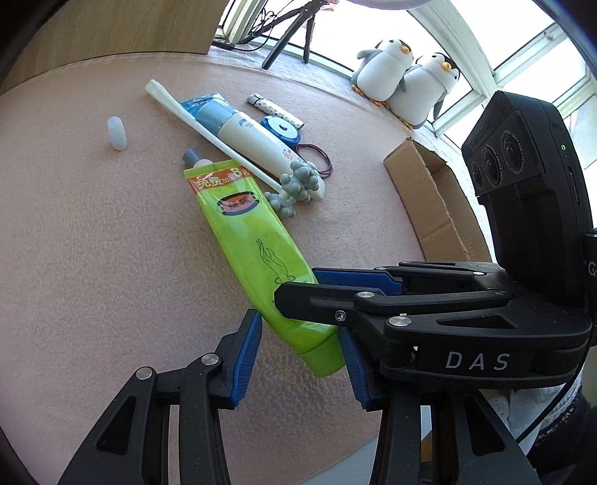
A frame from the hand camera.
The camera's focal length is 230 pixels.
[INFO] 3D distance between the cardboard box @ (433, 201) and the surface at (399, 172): 77 mm
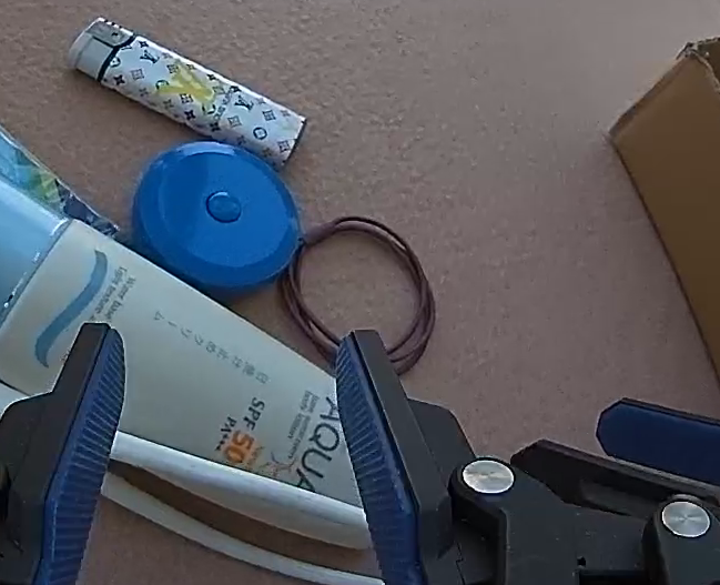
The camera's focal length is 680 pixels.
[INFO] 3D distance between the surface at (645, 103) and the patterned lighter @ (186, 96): 196 mm
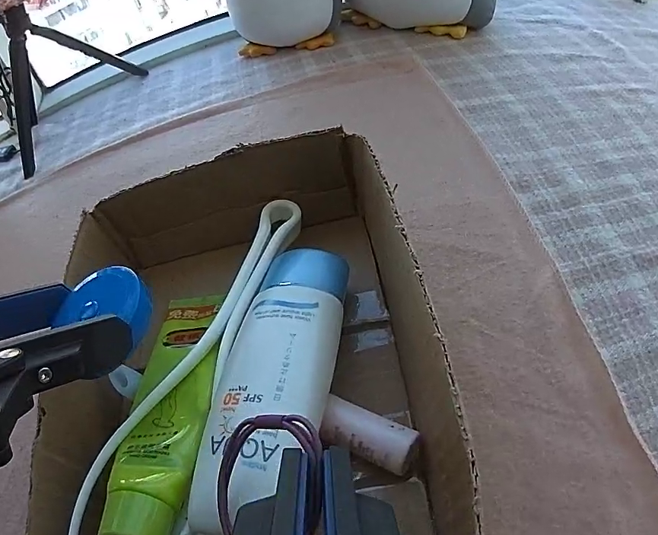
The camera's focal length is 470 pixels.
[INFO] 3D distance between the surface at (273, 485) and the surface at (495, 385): 120 mm
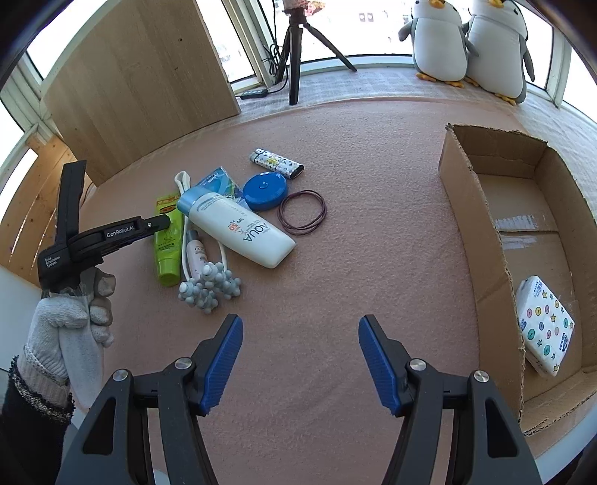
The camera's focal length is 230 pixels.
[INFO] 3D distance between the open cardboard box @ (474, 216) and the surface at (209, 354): 194 mm
